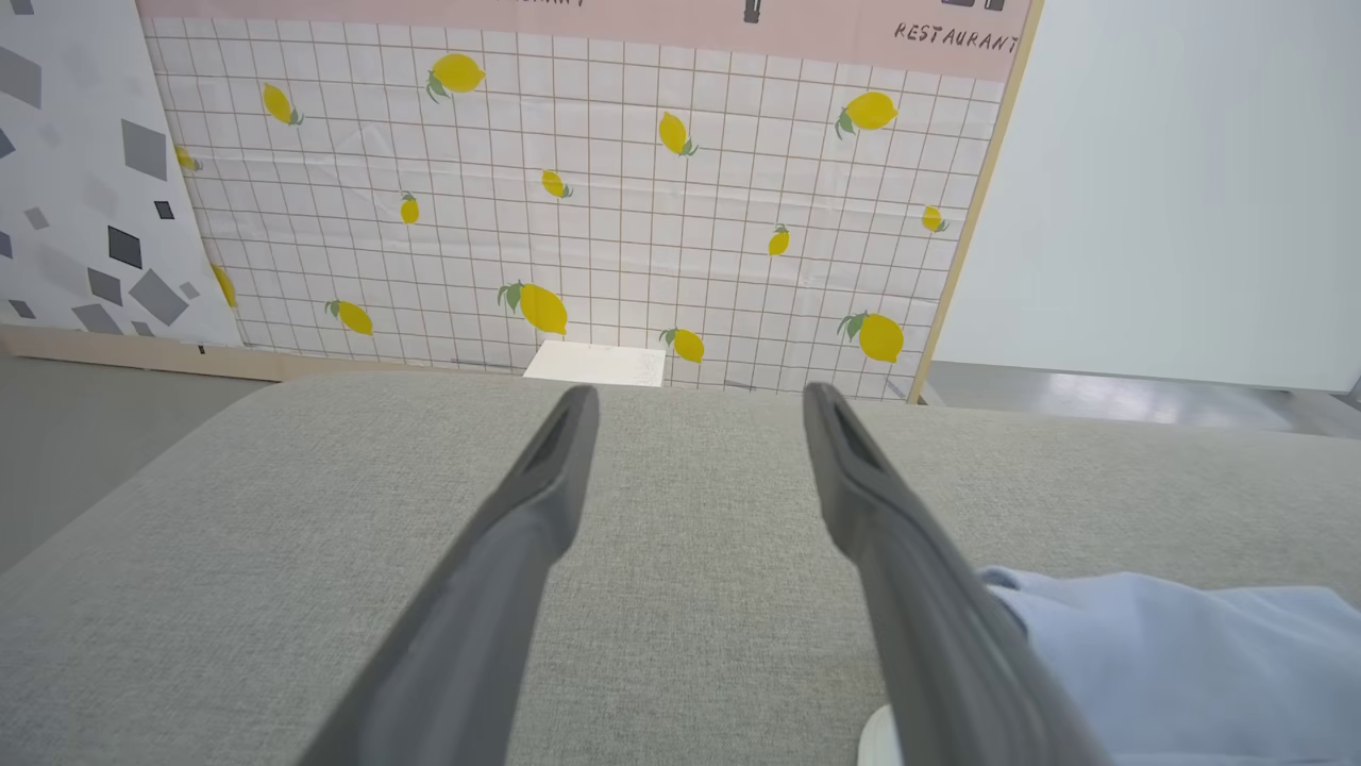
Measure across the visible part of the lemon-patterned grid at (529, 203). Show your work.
Physical size ≈ 123.1 cm
Opposite edges: (187, 176), (956, 238)
Size in pixels = √((956 - 187)² + (238 - 176)²) = 771 px
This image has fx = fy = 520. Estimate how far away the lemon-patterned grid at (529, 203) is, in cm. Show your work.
Depth = focal length · physical size / size in pixels = 520 · 123.1 / 771 = 83.0 cm
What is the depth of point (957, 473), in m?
0.326
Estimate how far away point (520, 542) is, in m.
0.074
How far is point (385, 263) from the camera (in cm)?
86.3
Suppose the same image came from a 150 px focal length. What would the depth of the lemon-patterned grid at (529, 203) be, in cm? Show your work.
Depth = focal length · physical size / size in pixels = 150 · 123.1 / 771 = 23.9 cm
